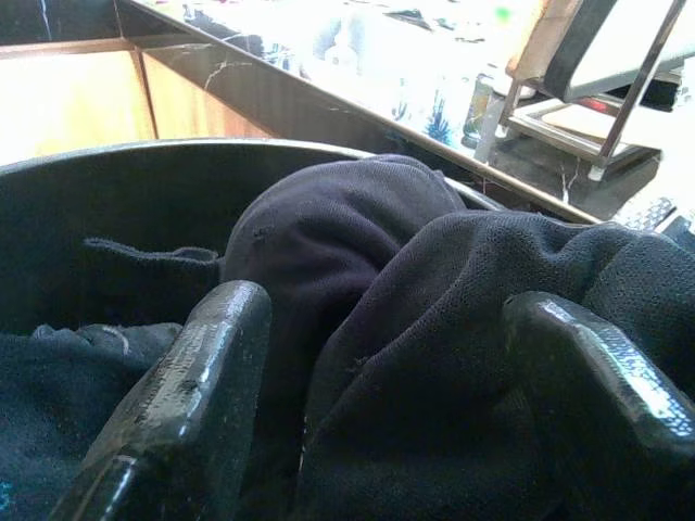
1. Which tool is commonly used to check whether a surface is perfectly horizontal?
A spirit level.
2. what's the real distance the bunched dark garment @ [433, 326] to the point at [653, 207]
No need to be exact.
254 mm
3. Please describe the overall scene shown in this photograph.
Two dark gripper fingers extend over a rounded black container holding dark, crumpled fabric. Behind it are light wooden panels and a dark ledge with pale veining. In the bright background at the upper right, part of a metal-framed piece of furniture is visible.
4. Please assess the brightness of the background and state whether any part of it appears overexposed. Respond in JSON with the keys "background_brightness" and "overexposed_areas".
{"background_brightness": "very bright", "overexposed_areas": true}
5. How far does the point at [653, 207] lie from the point of view of this shot? No need to be exact.
291 mm
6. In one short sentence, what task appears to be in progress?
The gripper appears to be handling dark fabric items in a black container.
